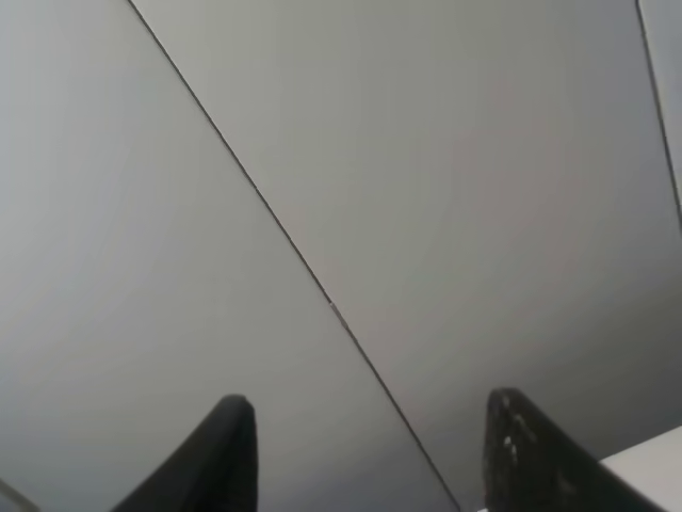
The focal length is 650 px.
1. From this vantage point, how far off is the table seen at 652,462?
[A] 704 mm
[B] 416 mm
A
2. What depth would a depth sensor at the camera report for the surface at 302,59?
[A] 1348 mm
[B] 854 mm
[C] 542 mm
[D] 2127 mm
C
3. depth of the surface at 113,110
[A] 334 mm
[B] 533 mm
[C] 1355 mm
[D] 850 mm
B
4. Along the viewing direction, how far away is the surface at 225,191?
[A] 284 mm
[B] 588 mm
B
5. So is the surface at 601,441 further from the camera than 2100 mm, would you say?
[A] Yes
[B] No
B
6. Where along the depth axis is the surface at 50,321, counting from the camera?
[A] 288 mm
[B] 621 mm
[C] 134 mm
B
